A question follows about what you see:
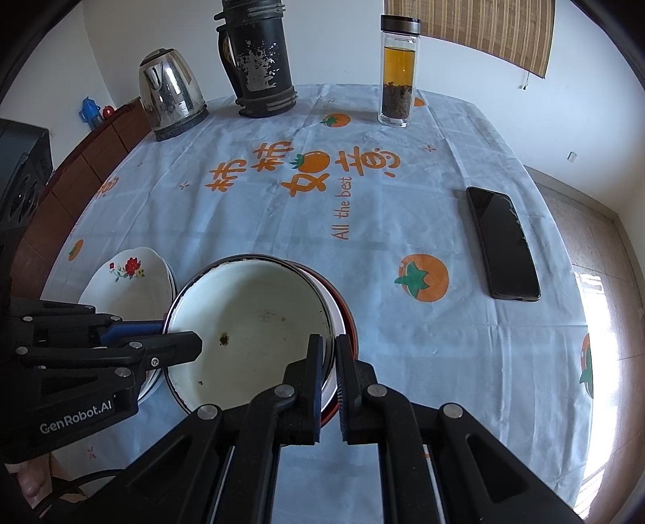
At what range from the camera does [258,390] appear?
15.5 cm

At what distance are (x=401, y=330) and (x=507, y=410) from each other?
13.6cm

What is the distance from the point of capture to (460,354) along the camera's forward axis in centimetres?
19.0

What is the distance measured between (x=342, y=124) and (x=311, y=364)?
0.429 meters

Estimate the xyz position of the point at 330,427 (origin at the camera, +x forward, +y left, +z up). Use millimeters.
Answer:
(170, -4, -118)

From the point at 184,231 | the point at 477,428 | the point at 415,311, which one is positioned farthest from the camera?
the point at 184,231

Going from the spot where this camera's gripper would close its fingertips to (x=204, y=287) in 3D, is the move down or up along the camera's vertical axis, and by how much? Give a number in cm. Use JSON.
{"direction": "up", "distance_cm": 3.0}

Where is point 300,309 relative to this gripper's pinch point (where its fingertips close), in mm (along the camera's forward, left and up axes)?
(32, 18, 16)

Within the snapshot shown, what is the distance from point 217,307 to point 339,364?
10.9 cm

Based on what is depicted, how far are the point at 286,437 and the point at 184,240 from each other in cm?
28.4

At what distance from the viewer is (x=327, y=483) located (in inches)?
5.74

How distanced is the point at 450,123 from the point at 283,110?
0.353 metres

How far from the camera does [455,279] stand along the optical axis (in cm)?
22.6

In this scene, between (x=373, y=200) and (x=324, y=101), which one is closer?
(x=373, y=200)

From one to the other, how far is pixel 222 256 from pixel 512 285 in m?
0.319

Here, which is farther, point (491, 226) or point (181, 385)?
point (491, 226)

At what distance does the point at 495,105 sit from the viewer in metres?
1.118

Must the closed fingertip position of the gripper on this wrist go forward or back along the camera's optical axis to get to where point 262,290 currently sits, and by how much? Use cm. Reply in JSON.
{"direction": "forward", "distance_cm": 4.2}

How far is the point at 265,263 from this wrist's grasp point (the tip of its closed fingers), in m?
0.067

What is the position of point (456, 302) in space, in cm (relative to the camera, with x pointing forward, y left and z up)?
(21.4, -12.7, -2.4)

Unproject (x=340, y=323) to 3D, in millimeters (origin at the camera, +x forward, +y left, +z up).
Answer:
(135, -8, -25)

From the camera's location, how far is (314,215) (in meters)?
0.276

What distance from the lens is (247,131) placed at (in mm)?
402

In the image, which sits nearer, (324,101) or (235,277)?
(235,277)

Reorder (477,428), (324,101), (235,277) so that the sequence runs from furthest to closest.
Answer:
(324,101)
(235,277)
(477,428)

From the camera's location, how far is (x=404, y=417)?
0.212ft

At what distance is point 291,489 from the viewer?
14.4cm
